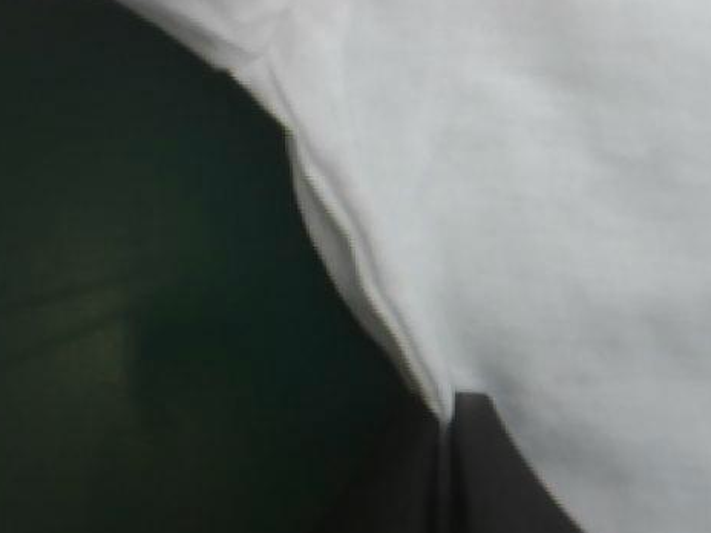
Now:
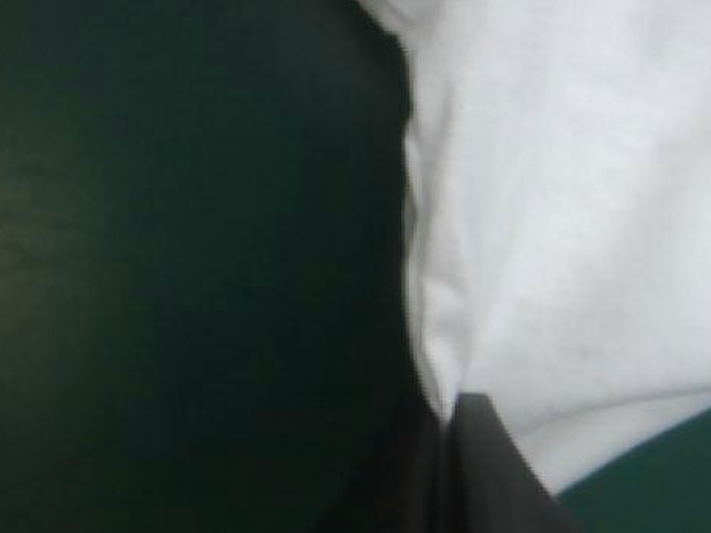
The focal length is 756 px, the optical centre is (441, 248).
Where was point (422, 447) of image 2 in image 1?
on the gripper
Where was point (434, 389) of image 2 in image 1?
moved
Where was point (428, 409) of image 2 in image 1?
on the gripper
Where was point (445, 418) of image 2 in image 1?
on the gripper
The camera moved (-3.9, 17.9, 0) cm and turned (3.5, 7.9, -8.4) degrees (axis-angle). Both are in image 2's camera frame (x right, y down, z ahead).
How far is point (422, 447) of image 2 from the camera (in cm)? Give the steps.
In image 1: it moves with the camera, so can't triangulate
Estimated depth ≈ 9.7 cm
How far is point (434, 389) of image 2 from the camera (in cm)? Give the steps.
In image 1: it moved, so can't triangulate
Estimated depth ≈ 11.6 cm
